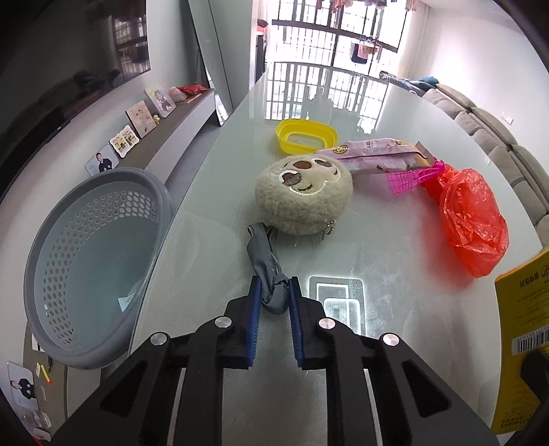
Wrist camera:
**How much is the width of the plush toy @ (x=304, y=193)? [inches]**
3in

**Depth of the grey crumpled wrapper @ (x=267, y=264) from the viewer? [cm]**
13cm

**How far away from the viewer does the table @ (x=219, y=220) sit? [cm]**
17cm

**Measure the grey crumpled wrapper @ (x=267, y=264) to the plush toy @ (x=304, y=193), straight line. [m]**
0.05m

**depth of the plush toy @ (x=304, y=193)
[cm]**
13cm

